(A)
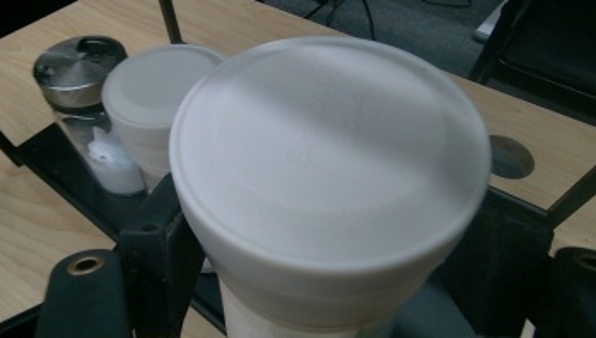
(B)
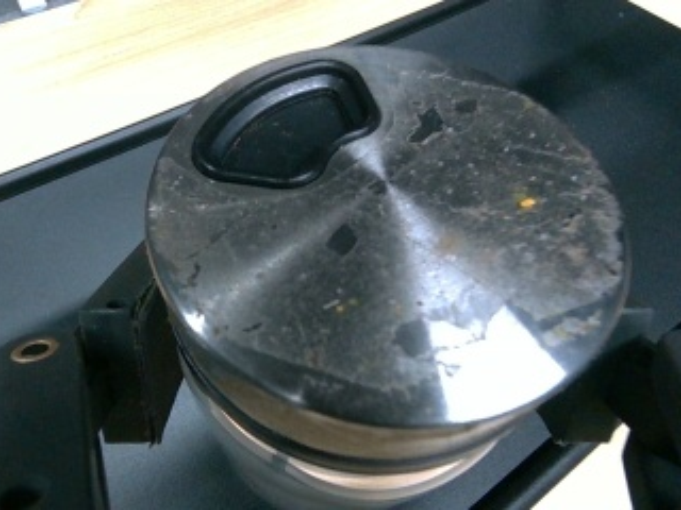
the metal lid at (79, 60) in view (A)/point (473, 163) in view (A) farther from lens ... metal lid at (79, 60) in view (A)
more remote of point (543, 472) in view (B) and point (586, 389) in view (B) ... point (543, 472) in view (B)
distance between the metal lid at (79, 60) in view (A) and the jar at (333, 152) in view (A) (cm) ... 21.2
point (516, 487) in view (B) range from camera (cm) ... 16.0
